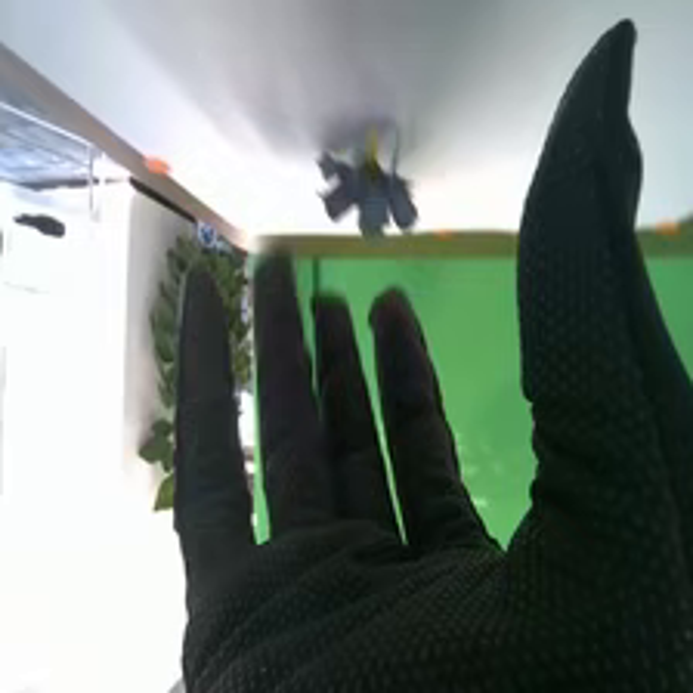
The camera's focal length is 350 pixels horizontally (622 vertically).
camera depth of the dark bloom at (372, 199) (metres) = 0.15
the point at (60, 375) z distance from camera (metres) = 2.44
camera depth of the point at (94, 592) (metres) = 2.50
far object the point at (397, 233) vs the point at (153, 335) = point at (153, 335)
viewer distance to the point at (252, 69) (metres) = 0.12
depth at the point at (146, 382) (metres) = 2.63
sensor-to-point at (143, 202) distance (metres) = 2.62
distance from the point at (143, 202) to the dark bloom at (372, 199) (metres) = 2.99
